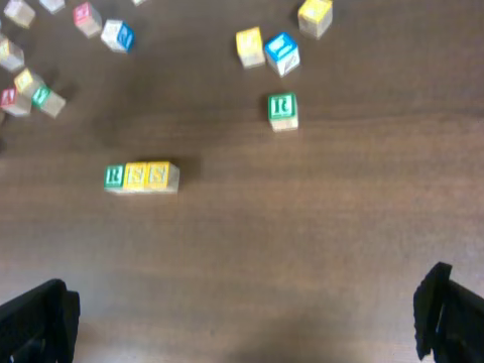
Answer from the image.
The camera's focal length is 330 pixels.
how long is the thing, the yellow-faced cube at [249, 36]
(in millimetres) Roughly 44 millimetres
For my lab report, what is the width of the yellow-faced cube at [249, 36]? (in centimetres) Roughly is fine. Roughly 3 centimetres
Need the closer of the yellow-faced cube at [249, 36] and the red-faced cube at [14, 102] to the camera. The yellow-faced cube
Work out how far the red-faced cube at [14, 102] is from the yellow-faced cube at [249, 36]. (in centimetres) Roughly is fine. Roughly 38 centimetres
